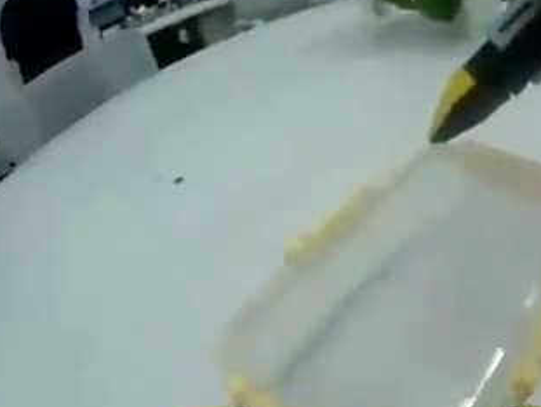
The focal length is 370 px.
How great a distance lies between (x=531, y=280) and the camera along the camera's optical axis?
0.570ft

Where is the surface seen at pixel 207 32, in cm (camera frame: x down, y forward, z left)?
(-159.2, 321.0, 67.6)

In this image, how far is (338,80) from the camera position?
0.50m

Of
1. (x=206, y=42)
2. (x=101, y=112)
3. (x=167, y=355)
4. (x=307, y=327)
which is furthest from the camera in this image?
(x=206, y=42)

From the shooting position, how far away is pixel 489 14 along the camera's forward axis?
512 millimetres

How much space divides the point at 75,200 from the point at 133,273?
9.17 inches

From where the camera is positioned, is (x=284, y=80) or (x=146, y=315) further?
(x=284, y=80)

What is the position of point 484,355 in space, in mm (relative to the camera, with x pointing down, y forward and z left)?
(76, 150, -103)

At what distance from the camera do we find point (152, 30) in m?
2.66

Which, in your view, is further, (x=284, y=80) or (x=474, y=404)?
(x=284, y=80)

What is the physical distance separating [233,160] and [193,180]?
0.154ft

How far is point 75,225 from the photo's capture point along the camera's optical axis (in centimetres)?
41.0

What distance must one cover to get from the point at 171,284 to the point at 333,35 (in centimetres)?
66.3

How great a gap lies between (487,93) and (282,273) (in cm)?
17.0

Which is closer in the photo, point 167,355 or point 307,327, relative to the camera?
point 307,327

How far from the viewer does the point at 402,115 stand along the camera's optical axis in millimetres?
375

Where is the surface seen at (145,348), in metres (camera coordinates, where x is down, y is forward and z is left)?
(0.096, 0.236, 0.093)

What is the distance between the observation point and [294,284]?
0.760ft

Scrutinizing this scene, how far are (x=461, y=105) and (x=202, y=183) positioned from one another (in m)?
0.26

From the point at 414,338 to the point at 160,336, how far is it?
0.17m

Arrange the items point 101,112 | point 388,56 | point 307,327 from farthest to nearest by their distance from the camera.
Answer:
1. point 101,112
2. point 388,56
3. point 307,327

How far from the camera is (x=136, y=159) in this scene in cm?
49.0

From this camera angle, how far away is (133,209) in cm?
38.4
